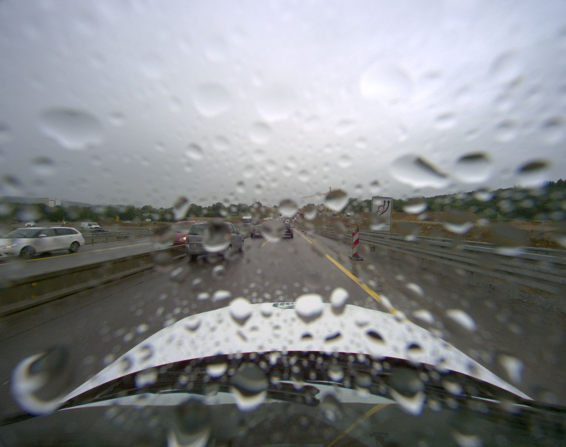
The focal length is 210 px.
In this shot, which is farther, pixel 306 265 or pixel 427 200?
pixel 427 200

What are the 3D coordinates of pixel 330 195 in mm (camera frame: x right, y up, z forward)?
(1932, 1196, 9460)

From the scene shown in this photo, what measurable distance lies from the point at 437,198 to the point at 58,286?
14.8 meters

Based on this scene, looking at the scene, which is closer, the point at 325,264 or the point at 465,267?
the point at 465,267

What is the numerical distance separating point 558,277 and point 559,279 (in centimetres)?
4

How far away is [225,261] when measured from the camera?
28.1 ft

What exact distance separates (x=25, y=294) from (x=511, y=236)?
19325mm

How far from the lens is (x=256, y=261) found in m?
8.57

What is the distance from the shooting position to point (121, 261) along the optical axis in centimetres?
597

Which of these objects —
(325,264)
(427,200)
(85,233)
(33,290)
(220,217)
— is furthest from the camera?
(85,233)

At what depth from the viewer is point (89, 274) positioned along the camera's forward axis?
5.13m

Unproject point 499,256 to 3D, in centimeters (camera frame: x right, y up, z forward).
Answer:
(460, -73, 459)

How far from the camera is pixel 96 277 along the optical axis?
538cm

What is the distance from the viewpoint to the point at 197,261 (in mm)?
7795

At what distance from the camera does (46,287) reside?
4.14m

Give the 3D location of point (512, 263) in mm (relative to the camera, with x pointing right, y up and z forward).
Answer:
(4490, -802, 4210)

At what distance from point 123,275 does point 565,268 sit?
9.72 metres

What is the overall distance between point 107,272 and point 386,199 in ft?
42.1

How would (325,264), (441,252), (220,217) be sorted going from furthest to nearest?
1. (325,264)
2. (220,217)
3. (441,252)

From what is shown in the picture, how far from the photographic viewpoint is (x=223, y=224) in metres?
8.14

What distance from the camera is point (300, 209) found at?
41302 mm

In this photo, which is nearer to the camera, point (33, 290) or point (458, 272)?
point (33, 290)

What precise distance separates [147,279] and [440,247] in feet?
33.3
